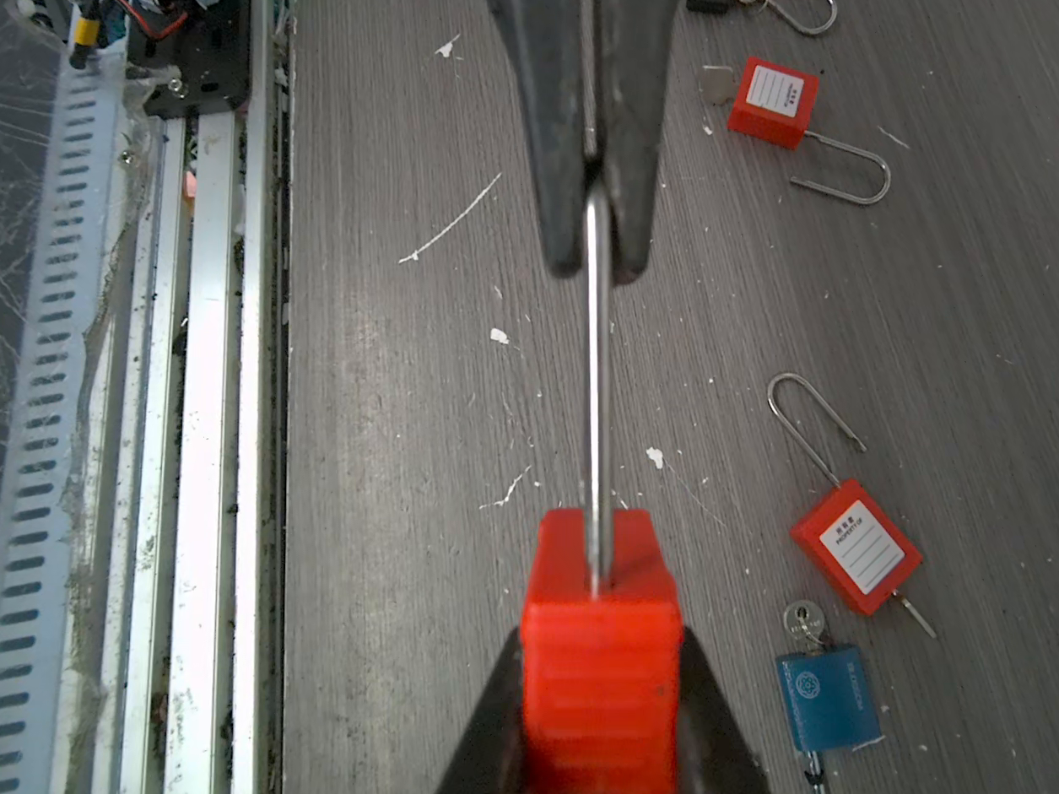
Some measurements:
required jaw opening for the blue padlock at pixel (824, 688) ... 3.9 centimeters.
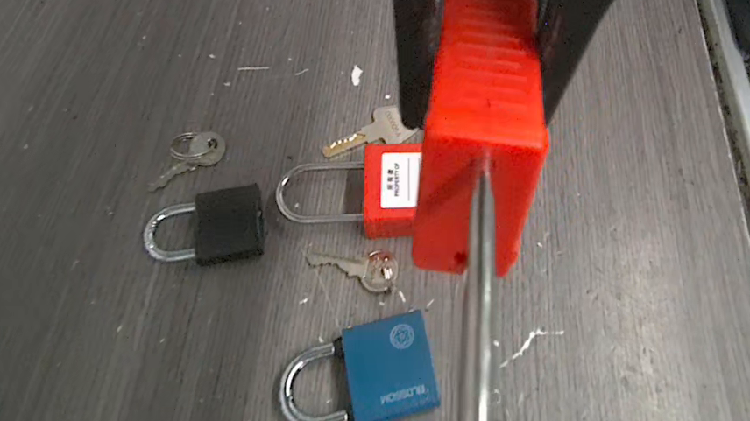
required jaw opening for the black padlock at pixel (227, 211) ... 3.2 centimeters.
